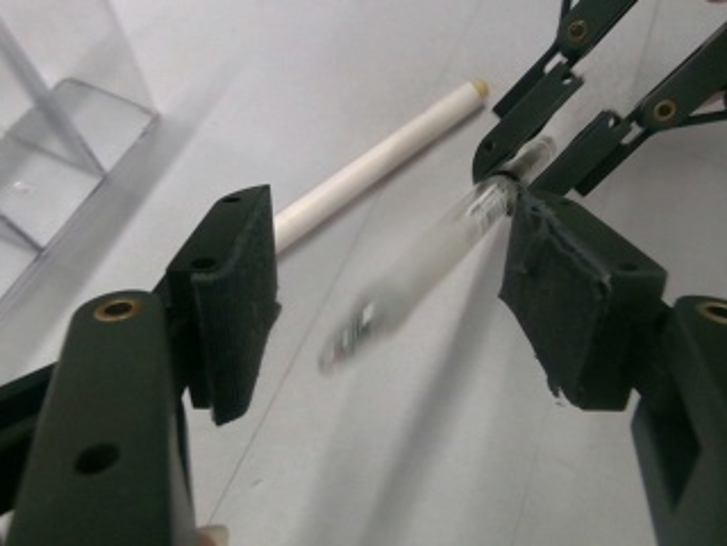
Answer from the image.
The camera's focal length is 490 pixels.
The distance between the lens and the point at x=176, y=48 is 0.252 m.
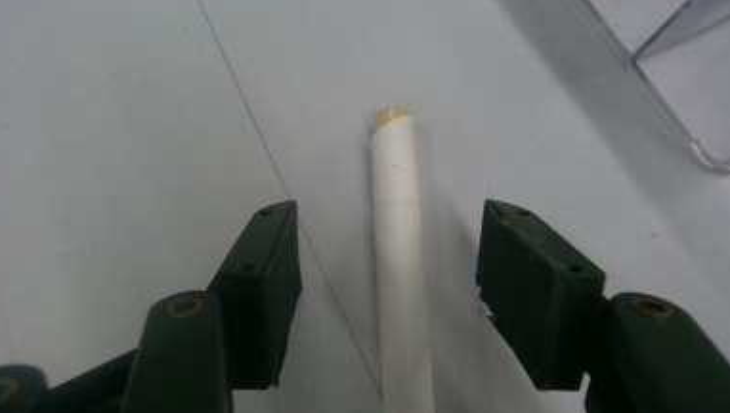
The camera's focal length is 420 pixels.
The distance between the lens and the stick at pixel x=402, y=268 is 0.110 m.
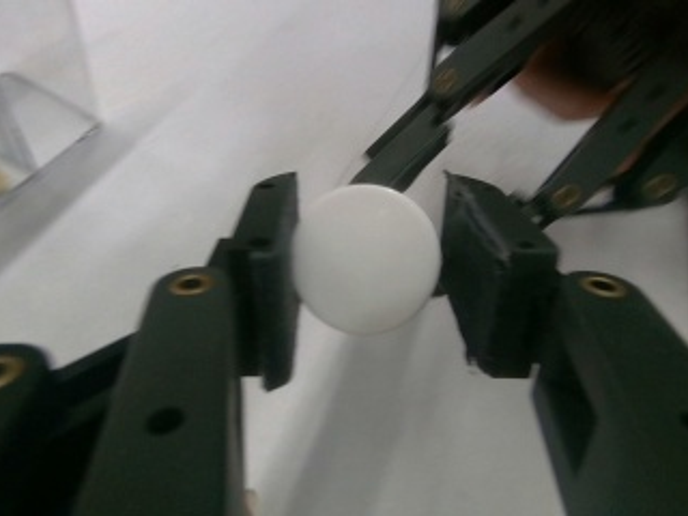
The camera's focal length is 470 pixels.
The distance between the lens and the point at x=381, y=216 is 0.095 m.
